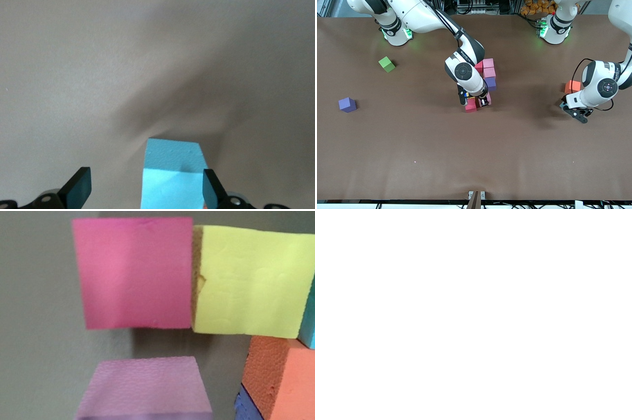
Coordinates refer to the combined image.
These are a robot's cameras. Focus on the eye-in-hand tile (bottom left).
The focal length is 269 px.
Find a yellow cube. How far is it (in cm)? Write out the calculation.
Location: (255, 281)
Endpoints: (251, 334), (258, 230)
Size in the image = sqrt((258 - 251)**2 + (334 - 230)**2) = 104 px
True size ~ 5.6 cm
Distance = focal length * true size / size in the image = 269 * 5.6 / 104 = 14.5 cm
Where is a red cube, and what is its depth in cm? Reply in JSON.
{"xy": [134, 272], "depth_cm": 13.8}
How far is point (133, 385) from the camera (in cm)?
13.4
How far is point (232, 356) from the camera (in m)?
0.227
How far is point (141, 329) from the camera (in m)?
0.215
